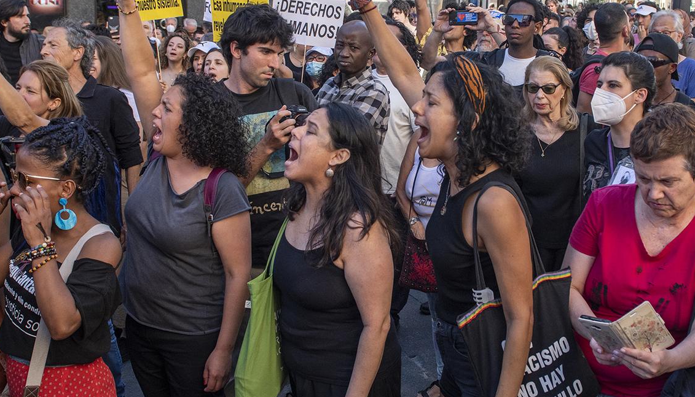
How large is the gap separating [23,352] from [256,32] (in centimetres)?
191

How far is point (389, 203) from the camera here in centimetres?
330

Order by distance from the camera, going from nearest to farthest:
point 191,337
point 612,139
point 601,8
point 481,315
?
point 481,315, point 191,337, point 612,139, point 601,8

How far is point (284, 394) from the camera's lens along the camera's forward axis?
5.10 meters

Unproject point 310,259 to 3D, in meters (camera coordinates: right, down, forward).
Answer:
(-0.14, 0.23, 3.01)

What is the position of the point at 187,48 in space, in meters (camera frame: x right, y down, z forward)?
(-1.62, -1.53, 8.12)

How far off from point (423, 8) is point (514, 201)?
4.44m

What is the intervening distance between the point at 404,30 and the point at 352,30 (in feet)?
3.00

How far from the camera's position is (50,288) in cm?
295

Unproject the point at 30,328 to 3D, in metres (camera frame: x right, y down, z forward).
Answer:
(-1.20, 0.49, 3.13)

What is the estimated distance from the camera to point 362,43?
519 cm

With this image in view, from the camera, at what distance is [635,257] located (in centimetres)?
292

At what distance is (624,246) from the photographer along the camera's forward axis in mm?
2948

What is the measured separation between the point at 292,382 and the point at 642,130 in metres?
1.67

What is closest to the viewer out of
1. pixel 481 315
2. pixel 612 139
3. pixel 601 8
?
pixel 481 315

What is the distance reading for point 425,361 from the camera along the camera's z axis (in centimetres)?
543

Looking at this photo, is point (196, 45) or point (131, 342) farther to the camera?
point (196, 45)

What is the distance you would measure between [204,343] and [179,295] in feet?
0.76

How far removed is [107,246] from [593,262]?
190cm

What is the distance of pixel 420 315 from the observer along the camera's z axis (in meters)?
6.30

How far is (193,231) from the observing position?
3.35 metres

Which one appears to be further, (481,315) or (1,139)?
(1,139)
